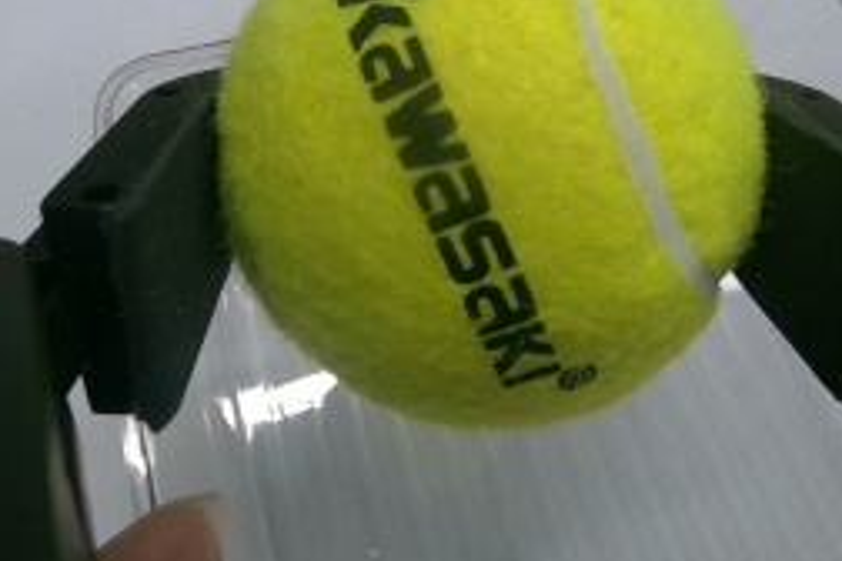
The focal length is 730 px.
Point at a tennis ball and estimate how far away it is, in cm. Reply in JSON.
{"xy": [492, 145], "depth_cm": 7.5}
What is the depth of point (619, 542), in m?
0.174
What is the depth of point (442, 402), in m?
0.089
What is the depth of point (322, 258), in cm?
8.3
